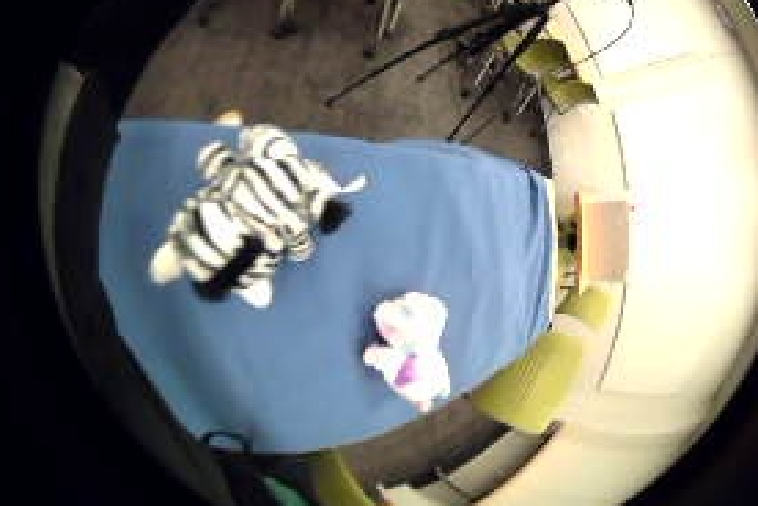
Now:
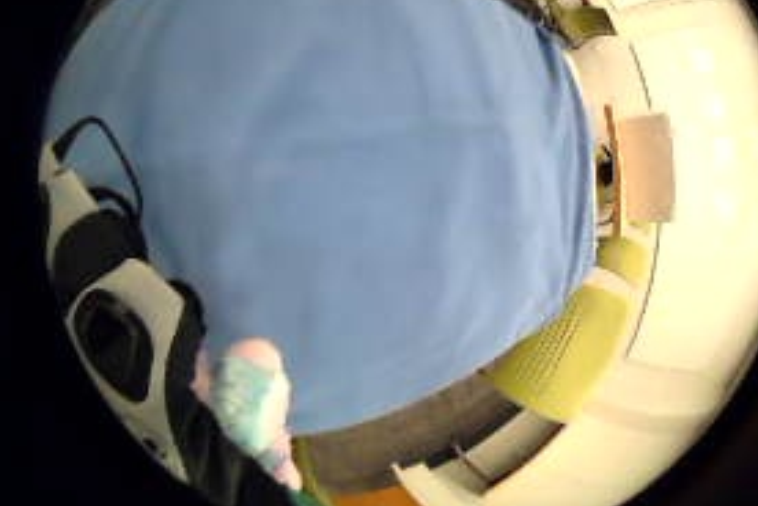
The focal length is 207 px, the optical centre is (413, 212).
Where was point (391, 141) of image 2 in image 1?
[450, 307]
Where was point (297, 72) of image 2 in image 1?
[417, 285]
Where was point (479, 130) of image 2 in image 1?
[483, 288]
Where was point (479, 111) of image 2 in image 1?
[485, 278]
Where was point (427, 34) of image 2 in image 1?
[468, 243]
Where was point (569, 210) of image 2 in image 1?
[528, 305]
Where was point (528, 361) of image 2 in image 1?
[502, 392]
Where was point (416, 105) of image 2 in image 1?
[460, 288]
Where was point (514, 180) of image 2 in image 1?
[497, 304]
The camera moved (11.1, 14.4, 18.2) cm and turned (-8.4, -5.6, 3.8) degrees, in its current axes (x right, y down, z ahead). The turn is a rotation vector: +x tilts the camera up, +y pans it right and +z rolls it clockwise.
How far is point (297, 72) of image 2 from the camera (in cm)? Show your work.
In image 1: (417, 285)
Lens distortion: too large to triangulate
Estimated depth: about 10.3 cm
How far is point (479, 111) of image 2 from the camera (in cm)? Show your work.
In image 1: (485, 278)
Lens distortion: too large to triangulate
Estimated depth: about 16.5 cm
